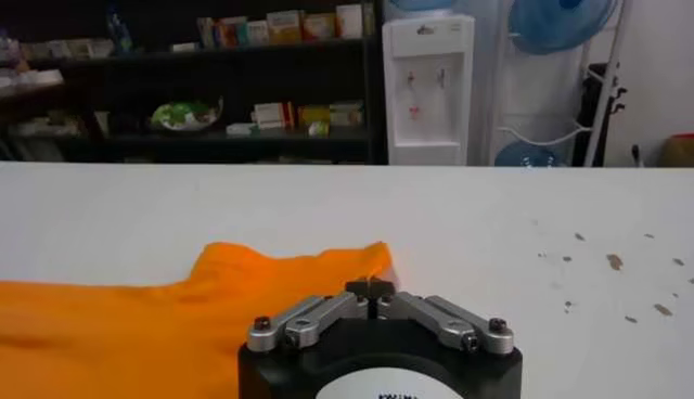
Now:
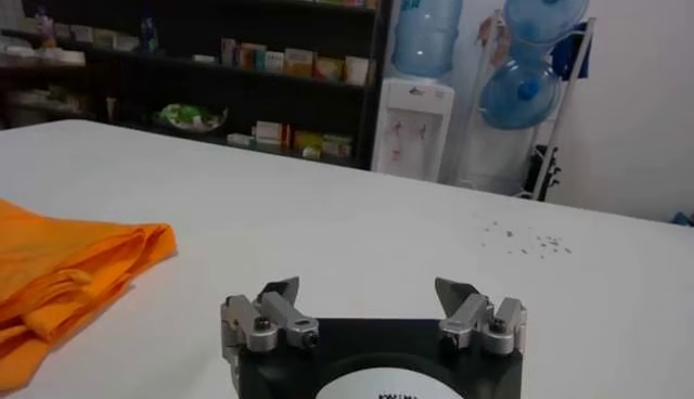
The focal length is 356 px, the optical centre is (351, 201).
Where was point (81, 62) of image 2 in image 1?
[58, 80]
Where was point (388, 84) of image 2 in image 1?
[390, 28]
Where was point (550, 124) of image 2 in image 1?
[609, 33]
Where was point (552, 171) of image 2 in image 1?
[615, 94]
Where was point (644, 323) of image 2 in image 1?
out of view
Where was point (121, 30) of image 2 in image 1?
[94, 36]
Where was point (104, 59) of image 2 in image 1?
[87, 71]
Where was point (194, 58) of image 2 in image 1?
[172, 48]
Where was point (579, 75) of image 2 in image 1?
out of view
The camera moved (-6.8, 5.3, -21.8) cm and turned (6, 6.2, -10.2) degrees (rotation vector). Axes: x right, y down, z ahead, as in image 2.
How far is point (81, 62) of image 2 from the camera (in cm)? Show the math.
Same point in image 1: (58, 80)
Lens distortion: small
Corrected for the turn = (58, 80) rotated by (-6, -6.2, 10.2) degrees = (26, 55)
Shift in x = 26 − 81 = -55 px
Pixels from centre = 26 − 351 = -325 px
Depth = (focal length × move right − pixels from centre × move ahead) / shift = (356 × (-6.8) − (-325) × (-21.8)) / (-55) = (-2420.8 − 7085) / (-55) = -9505.8 / (-55) = 172.8 cm
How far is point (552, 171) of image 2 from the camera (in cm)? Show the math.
Same point in image 1: (615, 94)
Lens distortion: small
Corrected for the turn = (615, 94) rotated by (-6, -6.2, 10.2) degrees = (566, 180)
Shift in x = 566 − 552 = 14 px
Pixels from centre = 566 − 351 = 215 px
Depth = (focal length × move right − pixels from centre × move ahead) / shift = (356 × (-6.8) − 215 × (-21.8)) / 14 = (-2420.8 − (-4687)) / 14 = 2266.2 / 14 = 161.9 cm
